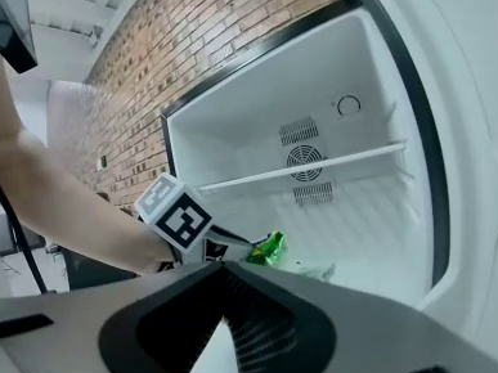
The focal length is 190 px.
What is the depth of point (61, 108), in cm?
259.9
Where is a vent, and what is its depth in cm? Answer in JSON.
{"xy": [301, 130], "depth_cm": 39.3}
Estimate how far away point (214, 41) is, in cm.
70.8
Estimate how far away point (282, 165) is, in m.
0.425
